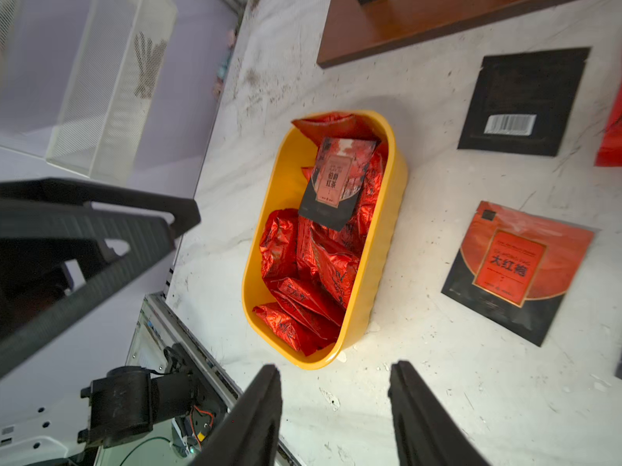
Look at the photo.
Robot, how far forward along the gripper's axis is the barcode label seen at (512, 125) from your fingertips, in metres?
Estimated 0.185 m.

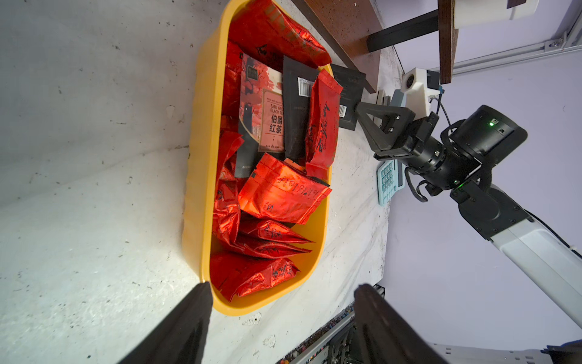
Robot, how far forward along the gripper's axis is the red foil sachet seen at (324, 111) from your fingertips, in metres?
Estimated 0.158 m.

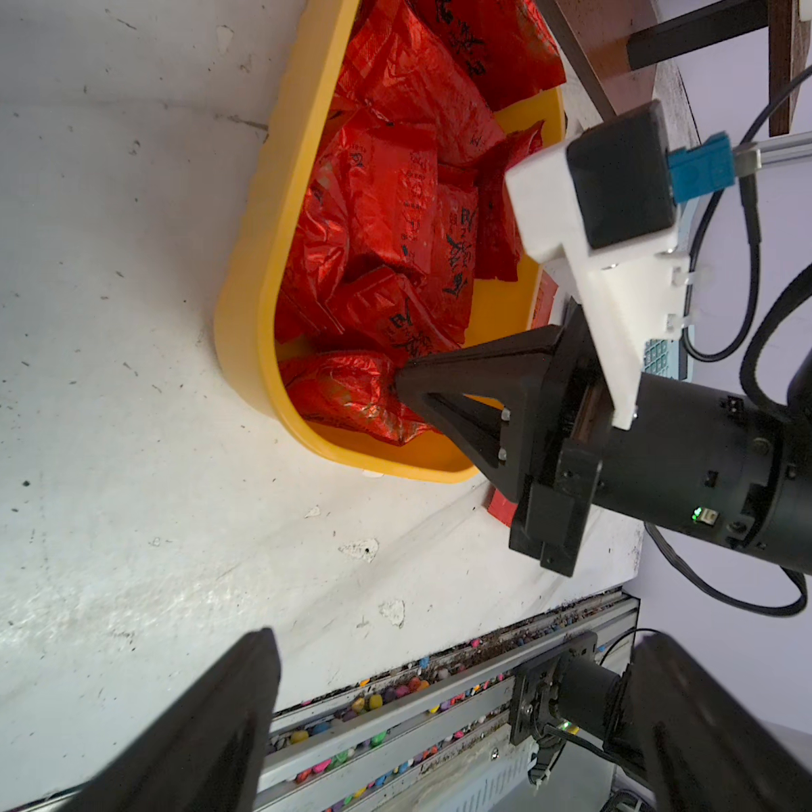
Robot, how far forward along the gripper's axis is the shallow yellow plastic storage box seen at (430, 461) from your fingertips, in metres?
Estimated 0.130 m.

